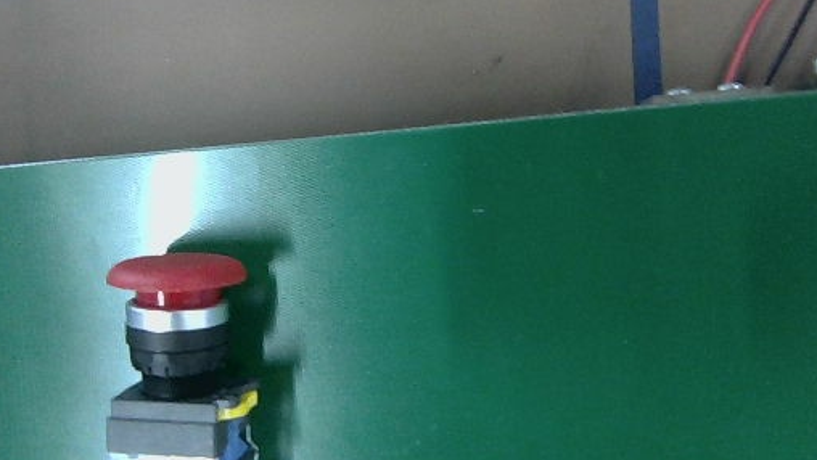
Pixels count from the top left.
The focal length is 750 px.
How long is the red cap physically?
0.038 metres
